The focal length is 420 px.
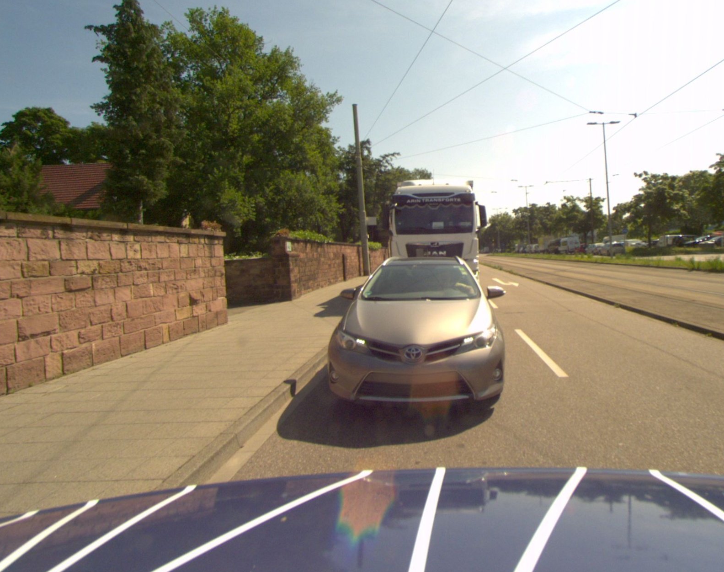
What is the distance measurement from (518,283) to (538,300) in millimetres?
6235

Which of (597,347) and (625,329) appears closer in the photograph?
(597,347)

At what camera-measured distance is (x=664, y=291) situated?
37.8 feet

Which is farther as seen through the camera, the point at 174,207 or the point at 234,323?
the point at 174,207

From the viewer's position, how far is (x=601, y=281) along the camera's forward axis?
617 inches

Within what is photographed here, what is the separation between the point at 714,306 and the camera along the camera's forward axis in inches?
332

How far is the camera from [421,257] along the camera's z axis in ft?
35.8

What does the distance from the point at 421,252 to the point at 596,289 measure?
23.9 feet

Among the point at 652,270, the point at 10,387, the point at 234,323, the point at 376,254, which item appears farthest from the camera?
the point at 376,254

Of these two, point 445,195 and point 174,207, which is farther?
point 174,207

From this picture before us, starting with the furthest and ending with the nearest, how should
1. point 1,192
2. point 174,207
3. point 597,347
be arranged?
point 174,207, point 1,192, point 597,347

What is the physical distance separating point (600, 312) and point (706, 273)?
10.0 metres

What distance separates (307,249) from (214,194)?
13240mm

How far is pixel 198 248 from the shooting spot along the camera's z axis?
8.75 metres

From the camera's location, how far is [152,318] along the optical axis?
7.51 m

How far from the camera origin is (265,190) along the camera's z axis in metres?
30.2

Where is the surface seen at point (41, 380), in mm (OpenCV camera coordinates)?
(-3567, 1061, 5694)

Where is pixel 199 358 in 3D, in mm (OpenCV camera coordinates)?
(-2367, 1082, 7068)

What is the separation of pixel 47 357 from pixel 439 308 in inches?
184

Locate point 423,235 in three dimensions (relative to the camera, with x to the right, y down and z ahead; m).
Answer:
(1.74, -1.34, 10.94)

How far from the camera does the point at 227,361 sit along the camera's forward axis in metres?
6.76

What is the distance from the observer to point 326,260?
18.5 m

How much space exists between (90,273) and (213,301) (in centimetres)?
301
